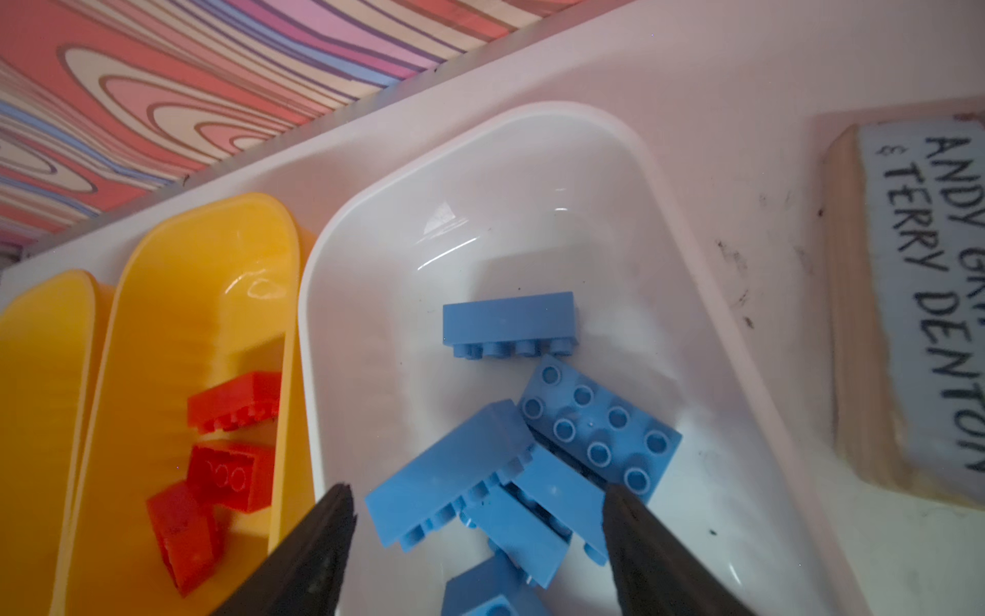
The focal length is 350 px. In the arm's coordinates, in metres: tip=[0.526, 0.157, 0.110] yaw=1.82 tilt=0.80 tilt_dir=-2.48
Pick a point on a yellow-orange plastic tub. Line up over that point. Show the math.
Yellow-orange plastic tub: pixel (203, 322)
Spot straight below the gripper: (499, 481)
Error right in the picture ≈ -0.251 m
Error up in the picture ≈ 0.081 m
Picture right, in the arm's axes = (cos(yaw), sin(yaw)) = (cos(1.82), sin(1.82)) = (-0.247, 0.969)
Picture up, in the arm's axes = (-sin(yaw), cos(yaw)) = (-0.969, -0.247)
Move = error right · picture right + error up · picture up = -0.251 · (-0.247, 0.969) + 0.081 · (-0.969, -0.247) = (-0.016, -0.263) m
Goal = tip + move = (0.526, 0.157) + (-0.016, -0.263) = (0.510, -0.106) m
Distance to move = √((-0.016)² + (-0.263)²) = 0.263 m
Lined up before the move (within 0.02 m)? 0.263 ≥ 0.02, so no
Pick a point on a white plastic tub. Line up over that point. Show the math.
White plastic tub: pixel (538, 206)
Spot straight below the gripper: (499, 481)
Error right in the picture ≈ 0.010 m
Error up in the picture ≈ 0.122 m
Picture right, in the arm's axes = (cos(yaw), sin(yaw)) = (cos(1.82), sin(1.82)) = (-0.247, 0.969)
Picture up, in the arm's axes = (-sin(yaw), cos(yaw)) = (-0.969, -0.247)
Move = error right · picture right + error up · picture up = 0.010 · (-0.247, 0.969) + 0.122 · (-0.969, -0.247) = (-0.121, -0.020) m
Goal = tip + move = (0.526, 0.157) + (-0.121, -0.020) = (0.405, 0.137) m
Distance to move = √((-0.121)² + (-0.020)²) = 0.123 m
Lined up before the move (within 0.02 m)? 0.123 ≥ 0.02, so no
